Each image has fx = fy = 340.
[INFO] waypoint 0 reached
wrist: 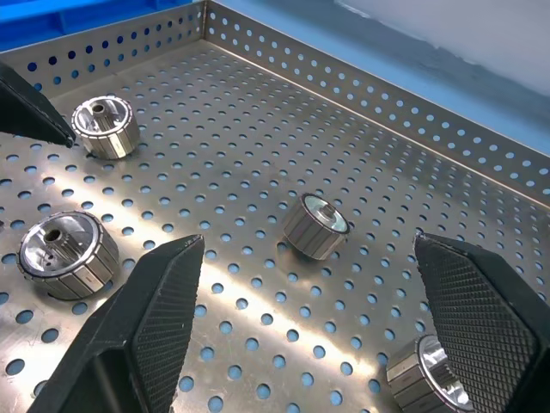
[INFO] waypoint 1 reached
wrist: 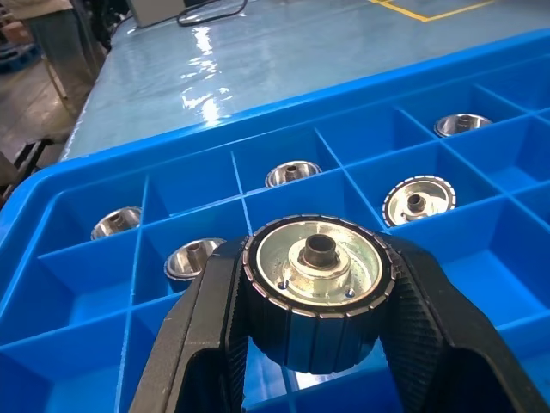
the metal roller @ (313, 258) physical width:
3 cm
